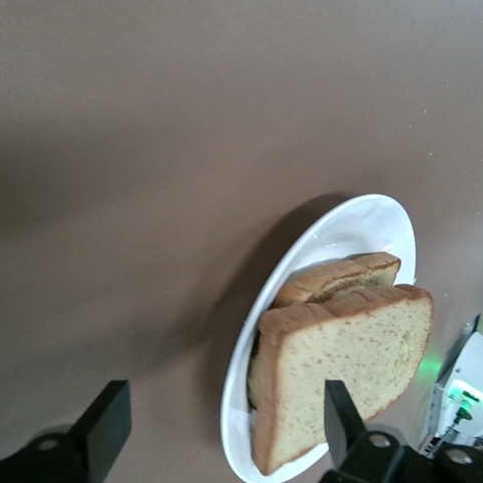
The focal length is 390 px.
nearer jaws the bread slice at (319, 282) vs the plate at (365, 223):
the bread slice
